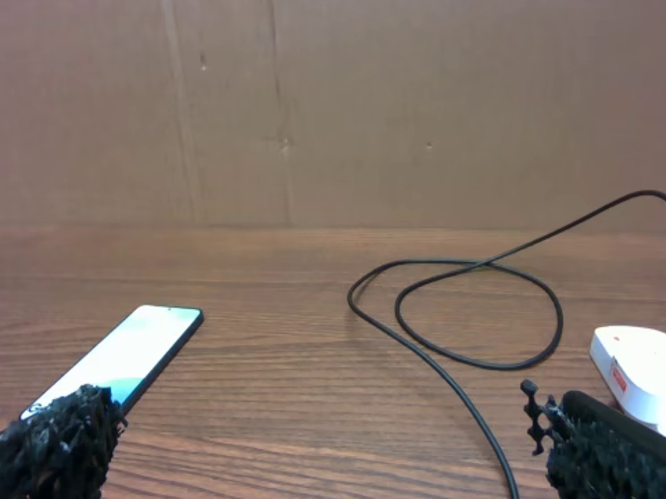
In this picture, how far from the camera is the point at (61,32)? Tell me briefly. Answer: The estimated depth of the point at (61,32) from the camera is 59.1cm.
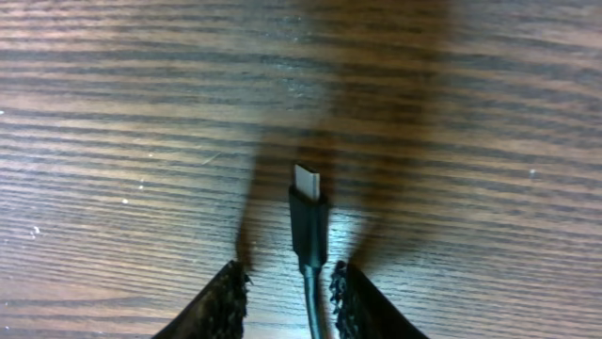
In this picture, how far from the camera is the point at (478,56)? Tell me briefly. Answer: The estimated depth of the point at (478,56) from the camera is 6.2cm.
